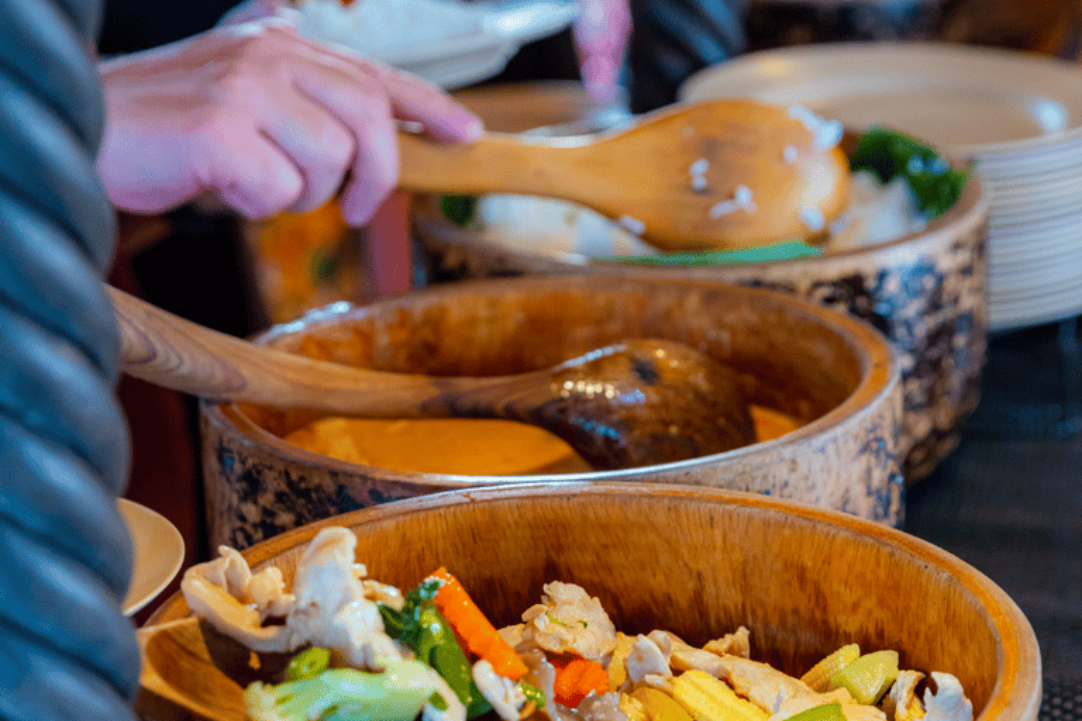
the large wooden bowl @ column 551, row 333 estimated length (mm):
295
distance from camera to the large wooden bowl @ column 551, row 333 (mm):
771
